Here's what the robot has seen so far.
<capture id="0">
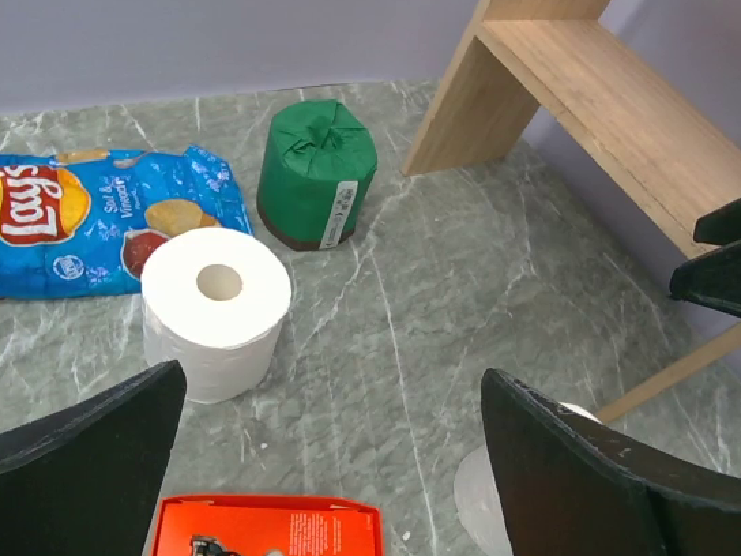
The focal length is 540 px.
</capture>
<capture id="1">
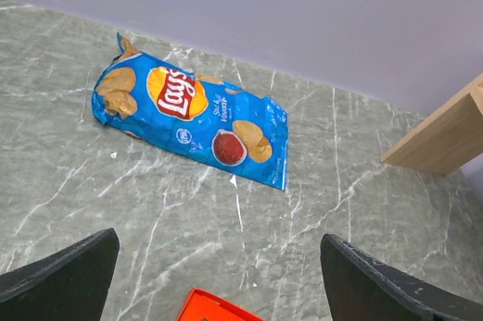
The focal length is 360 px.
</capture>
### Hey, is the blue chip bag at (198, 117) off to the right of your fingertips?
no

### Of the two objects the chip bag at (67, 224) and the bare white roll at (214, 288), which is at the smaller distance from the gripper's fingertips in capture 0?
the bare white roll

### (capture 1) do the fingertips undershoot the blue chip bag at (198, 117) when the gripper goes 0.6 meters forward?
no

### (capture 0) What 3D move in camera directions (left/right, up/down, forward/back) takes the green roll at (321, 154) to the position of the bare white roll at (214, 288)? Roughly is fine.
left: 0.08 meters, down: 0.13 meters, back: 0.09 meters

